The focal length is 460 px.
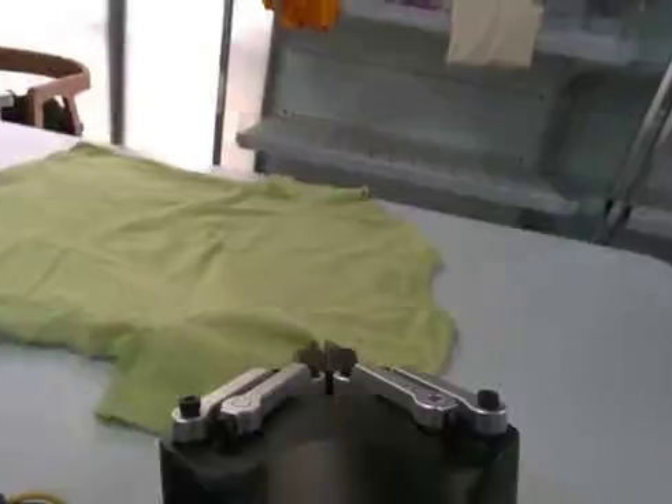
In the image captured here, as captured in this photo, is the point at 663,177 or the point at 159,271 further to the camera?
the point at 663,177

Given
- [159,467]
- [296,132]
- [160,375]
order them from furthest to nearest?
[296,132] > [160,375] > [159,467]

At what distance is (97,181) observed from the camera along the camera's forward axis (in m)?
0.538

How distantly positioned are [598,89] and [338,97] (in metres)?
0.748

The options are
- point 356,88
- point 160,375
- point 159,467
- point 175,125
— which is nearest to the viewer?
point 159,467

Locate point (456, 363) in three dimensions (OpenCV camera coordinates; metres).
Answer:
(0.090, 0.084, 0.345)

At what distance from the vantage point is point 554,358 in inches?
14.89

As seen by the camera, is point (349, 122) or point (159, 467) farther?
point (349, 122)

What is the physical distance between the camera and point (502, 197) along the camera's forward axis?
3.894 ft

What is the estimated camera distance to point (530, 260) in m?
0.569

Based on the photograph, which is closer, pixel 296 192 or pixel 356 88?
pixel 296 192

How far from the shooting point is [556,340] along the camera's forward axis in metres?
0.407

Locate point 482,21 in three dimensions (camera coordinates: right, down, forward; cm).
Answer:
(32.9, -51.9, 104.5)

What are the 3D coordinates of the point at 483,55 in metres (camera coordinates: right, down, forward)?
(0.339, -0.452, 1.067)

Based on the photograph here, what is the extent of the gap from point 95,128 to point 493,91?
1.582 metres

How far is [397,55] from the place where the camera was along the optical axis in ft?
4.669

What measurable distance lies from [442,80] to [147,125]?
1185 mm

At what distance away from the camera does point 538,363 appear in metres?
0.367

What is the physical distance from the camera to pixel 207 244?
44.4cm

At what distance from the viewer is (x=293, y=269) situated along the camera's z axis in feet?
1.407

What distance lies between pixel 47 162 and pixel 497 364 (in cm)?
58.3

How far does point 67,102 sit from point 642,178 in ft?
5.667

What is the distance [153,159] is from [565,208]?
3.320 feet
